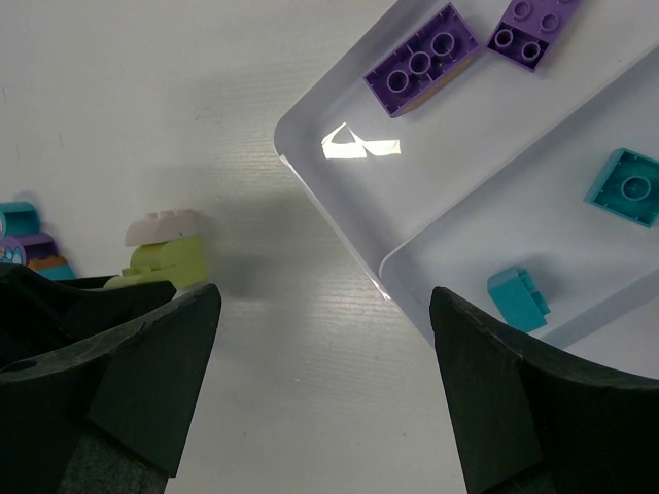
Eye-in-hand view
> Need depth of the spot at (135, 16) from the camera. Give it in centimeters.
32.9 cm
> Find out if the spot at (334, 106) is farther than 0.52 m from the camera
no
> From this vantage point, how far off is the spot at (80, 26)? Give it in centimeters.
35.0 cm
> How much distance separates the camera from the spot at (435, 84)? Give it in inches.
9.3 in
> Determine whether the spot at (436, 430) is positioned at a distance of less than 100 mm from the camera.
no
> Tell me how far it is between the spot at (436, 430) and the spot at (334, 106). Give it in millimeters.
243 mm
